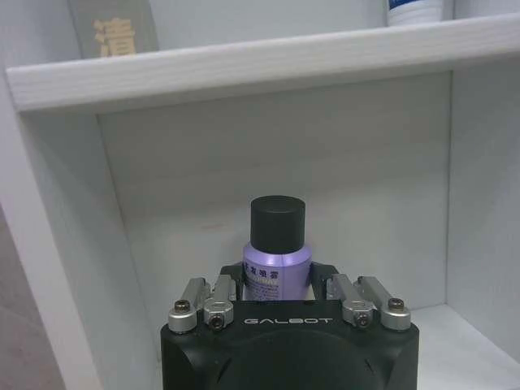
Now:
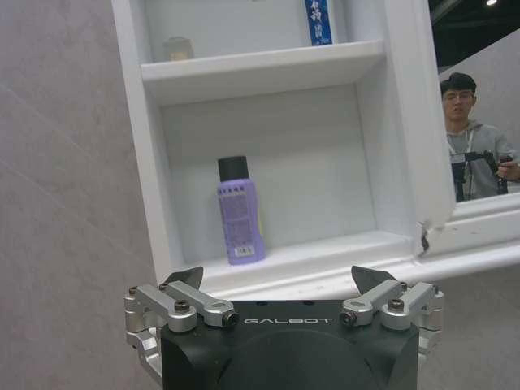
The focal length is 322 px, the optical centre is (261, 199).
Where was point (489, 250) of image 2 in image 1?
out of view
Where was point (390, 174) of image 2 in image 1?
[509, 259]
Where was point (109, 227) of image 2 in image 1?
[34, 317]
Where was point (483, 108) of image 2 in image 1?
out of view
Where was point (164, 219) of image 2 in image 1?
out of view
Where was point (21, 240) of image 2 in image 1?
out of view
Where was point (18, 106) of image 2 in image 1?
out of view
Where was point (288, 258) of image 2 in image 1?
out of view
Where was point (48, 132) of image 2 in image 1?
out of view
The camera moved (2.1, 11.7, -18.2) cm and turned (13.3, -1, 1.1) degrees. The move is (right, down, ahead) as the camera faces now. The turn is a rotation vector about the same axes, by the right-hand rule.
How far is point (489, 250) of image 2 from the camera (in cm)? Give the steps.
Match in image 1: out of view, so can't triangulate
Depth ≈ 34.6 cm
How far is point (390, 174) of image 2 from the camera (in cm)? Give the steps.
Match in image 1: (509, 259)
Lens distortion: small
Corrected for the turn = (509, 259) rotated by (-13.3, 1, -1.1) degrees = (539, 337)
Disparity in y = 337 − 174 = 163 px
Pixels from centre = 337 − 199 = 138 px
Depth = (focal length × move down − pixels from centre × move ahead) / disparity = (322 × 11.7 − 138 × (-18.2)) / 163 = (3767.4 − (-2511.6)) / 163 = 6279 / 163 = 38.5 cm
